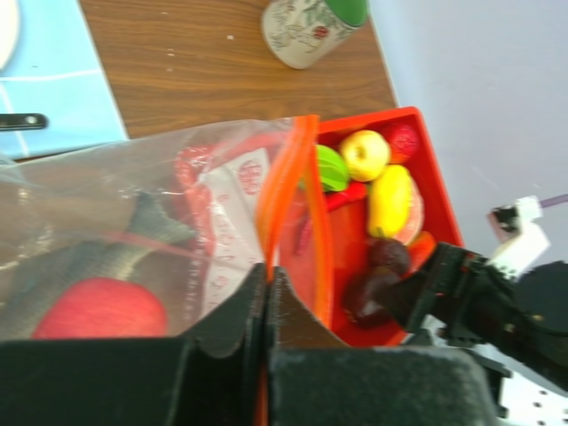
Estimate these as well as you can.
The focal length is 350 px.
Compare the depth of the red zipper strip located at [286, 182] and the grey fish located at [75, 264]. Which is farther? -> Of the red zipper strip located at [286, 182] and the grey fish located at [75, 264], the more remote from the camera is the grey fish.
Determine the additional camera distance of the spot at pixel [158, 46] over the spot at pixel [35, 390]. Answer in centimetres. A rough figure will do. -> Along the optical axis, the spot at pixel [158, 46] is offset behind the spot at pixel [35, 390] by 35 centimetres.
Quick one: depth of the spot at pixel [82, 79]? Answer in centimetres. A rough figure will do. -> The depth of the spot at pixel [82, 79] is 33 centimetres.
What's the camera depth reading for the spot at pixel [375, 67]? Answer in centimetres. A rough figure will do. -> From where the picture was taken, the spot at pixel [375, 67] is about 65 centimetres away.
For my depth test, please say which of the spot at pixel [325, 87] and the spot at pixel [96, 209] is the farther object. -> Of the two, the spot at pixel [325, 87] and the spot at pixel [96, 209], the farther is the spot at pixel [325, 87].
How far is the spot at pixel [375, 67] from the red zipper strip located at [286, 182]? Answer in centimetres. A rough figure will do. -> The actual distance between the spot at pixel [375, 67] and the red zipper strip located at [286, 182] is close to 60 centimetres.
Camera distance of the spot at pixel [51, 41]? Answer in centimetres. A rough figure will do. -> The spot at pixel [51, 41] lies at roughly 32 centimetres from the camera.
